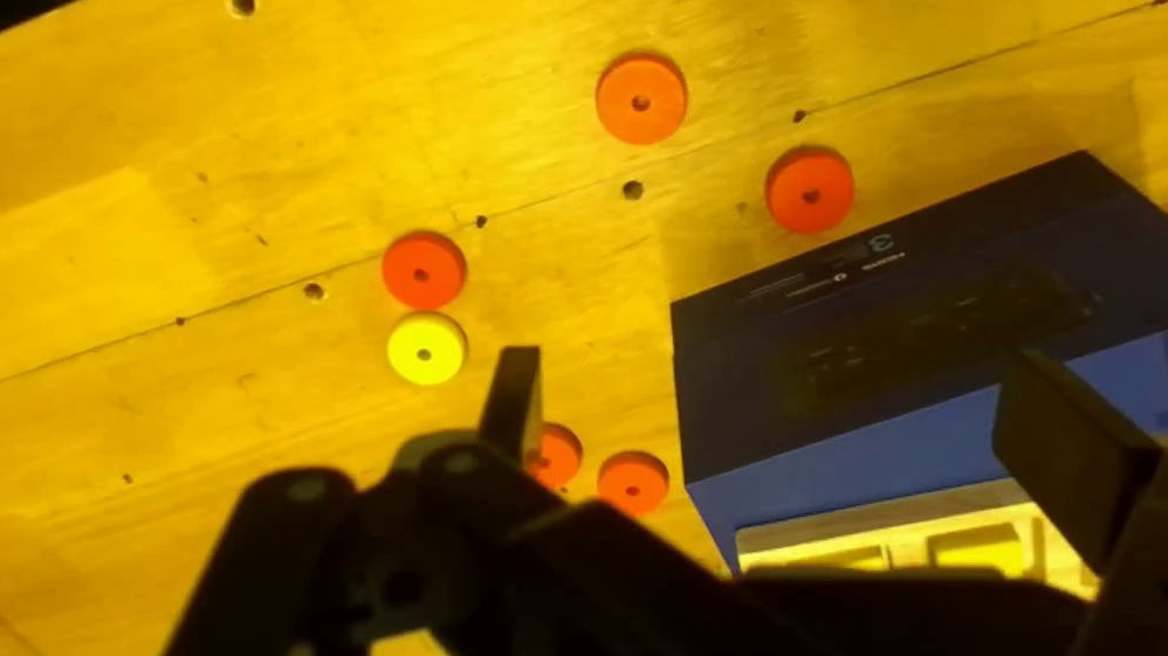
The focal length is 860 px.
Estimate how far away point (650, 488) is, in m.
0.45
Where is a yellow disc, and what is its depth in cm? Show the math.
Location: (425, 346)
Edges: (387, 348), (466, 348)
Span in the image = 466 − 387 = 79 px
True span ≈ 3.7 cm
Distance = focal length × true span / span in the image = 860 × 3.7 / 79 = 40.3 cm
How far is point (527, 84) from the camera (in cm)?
35.3
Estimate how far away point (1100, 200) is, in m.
0.33
